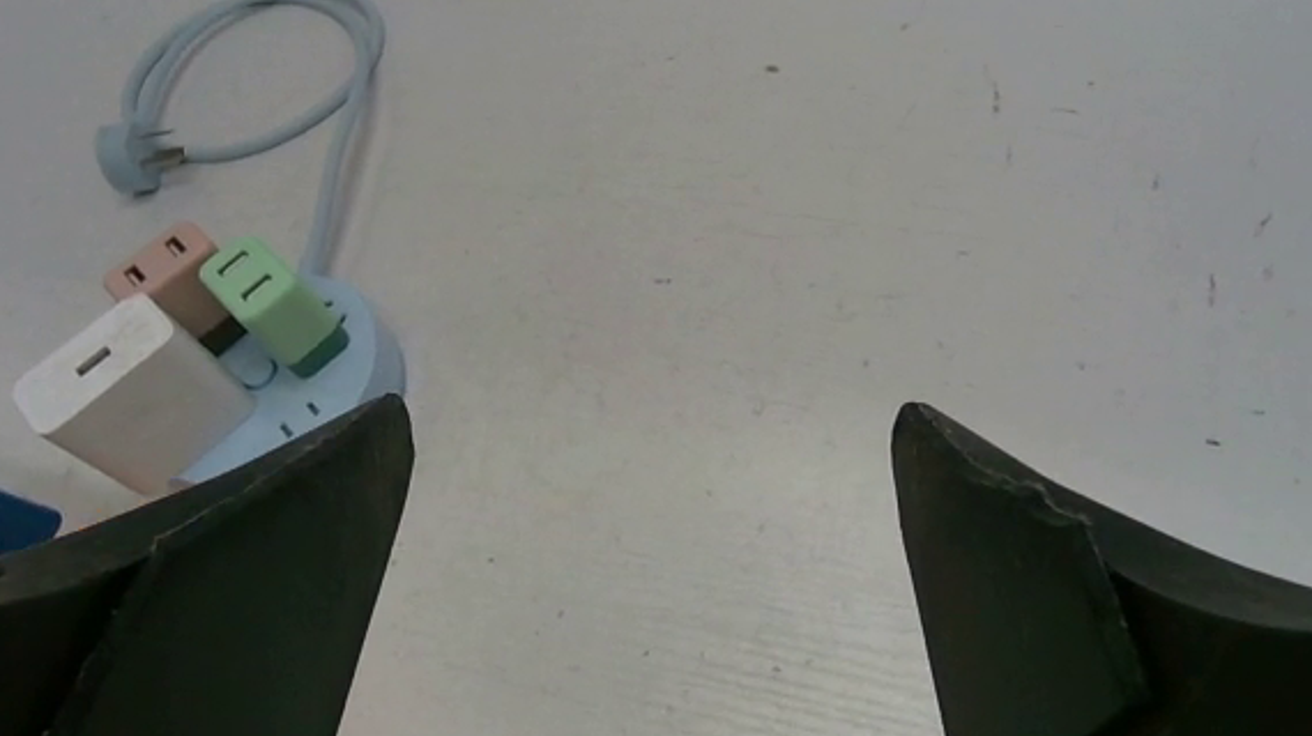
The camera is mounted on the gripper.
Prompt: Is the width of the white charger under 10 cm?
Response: yes

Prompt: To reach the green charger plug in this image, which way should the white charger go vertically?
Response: up

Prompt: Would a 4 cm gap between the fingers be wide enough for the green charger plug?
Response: yes

